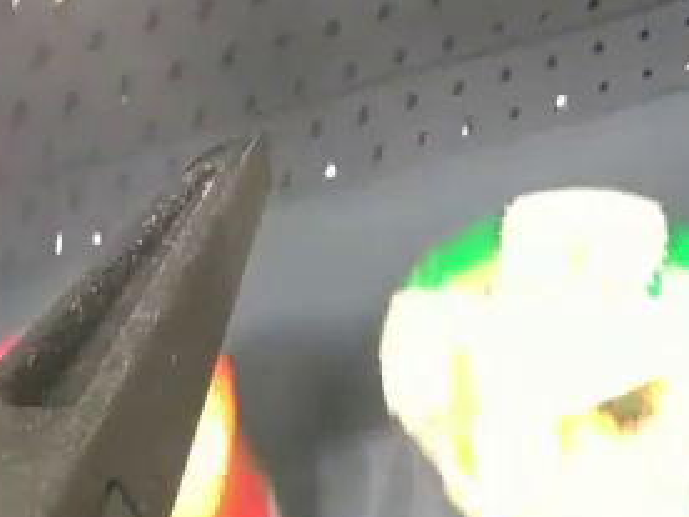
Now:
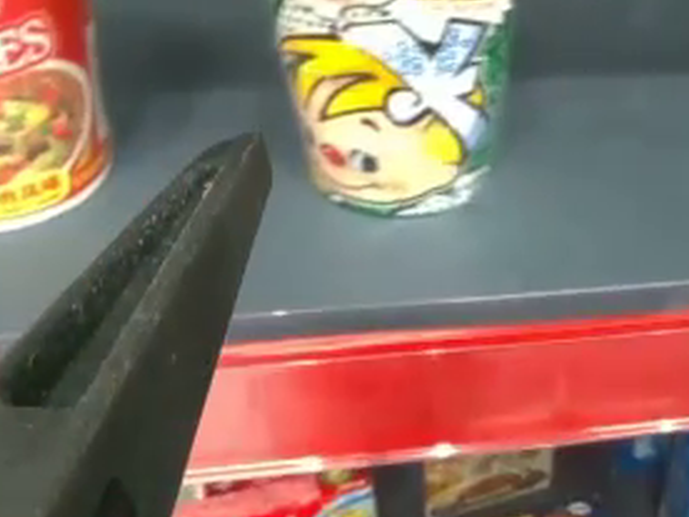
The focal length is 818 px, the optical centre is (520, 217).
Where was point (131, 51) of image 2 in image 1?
[285, 382]
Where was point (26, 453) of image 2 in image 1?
on the gripper
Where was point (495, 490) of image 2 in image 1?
out of view
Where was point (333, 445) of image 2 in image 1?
out of view
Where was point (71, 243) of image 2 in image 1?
out of view
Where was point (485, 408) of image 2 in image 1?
out of view
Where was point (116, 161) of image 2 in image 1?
out of view
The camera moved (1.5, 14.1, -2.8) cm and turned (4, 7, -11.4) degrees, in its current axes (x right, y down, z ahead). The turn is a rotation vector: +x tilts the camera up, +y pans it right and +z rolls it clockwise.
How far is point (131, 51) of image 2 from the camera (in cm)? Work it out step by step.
Same point in image 1: (285, 382)
Lens distortion: small
Without the rotation = (285, 382) rotated by (-4, -7, 11.4) degrees = (132, 388)
Parallax in y = 388 − 51 = 337 px
Pixels from centre = 388 − 217 = 171 px
Depth = (focal length × move down − pixels from centre × move ahead) / parallax = (818 × 14.1 − 171 × (-2.8)) / 337 = (11533.8 − (-478.8)) / 337 = 12012.6 / 337 = 35.6 cm
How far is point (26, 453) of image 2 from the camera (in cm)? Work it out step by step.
Same point in image 1: it moves with the camera, so can't triangulate
Depth by eye ≈ 7.1 cm
